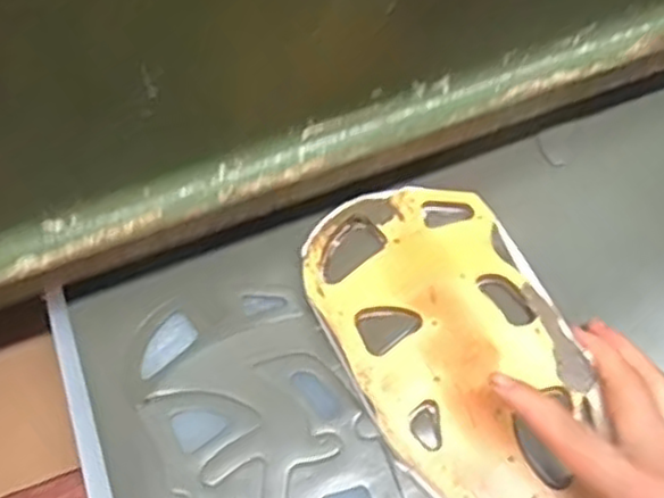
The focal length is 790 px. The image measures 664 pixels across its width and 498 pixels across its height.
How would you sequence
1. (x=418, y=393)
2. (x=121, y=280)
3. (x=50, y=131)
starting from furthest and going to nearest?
(x=121, y=280) > (x=418, y=393) > (x=50, y=131)

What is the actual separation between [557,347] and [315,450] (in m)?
0.13

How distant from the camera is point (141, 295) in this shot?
1.437 ft

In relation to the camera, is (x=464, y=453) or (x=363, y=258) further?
(x=363, y=258)

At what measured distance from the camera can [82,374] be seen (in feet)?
1.38

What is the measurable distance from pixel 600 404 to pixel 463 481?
0.07 meters

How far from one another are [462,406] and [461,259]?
0.07 metres

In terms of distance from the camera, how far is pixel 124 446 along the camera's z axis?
0.40 m

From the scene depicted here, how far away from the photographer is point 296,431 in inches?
15.79

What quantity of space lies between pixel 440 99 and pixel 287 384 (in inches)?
6.52

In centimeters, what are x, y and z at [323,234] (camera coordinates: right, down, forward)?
(-0.4, -0.7, 41.7)

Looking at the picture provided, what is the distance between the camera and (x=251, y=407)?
1.337 ft

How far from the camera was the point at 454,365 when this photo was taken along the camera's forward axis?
382 mm

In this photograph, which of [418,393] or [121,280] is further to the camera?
[121,280]

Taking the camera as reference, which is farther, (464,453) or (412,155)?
(412,155)

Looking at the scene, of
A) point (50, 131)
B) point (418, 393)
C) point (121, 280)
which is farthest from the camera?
point (121, 280)

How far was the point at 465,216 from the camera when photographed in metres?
0.41

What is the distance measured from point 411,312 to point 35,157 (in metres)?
0.19

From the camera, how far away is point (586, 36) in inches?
15.73

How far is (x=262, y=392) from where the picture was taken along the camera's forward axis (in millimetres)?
410

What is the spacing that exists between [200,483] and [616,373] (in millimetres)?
208

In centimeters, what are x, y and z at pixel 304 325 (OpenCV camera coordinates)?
(-1.5, 4.1, 42.0)

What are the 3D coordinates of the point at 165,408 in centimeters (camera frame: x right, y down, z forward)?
(-8.4, 8.1, 40.8)
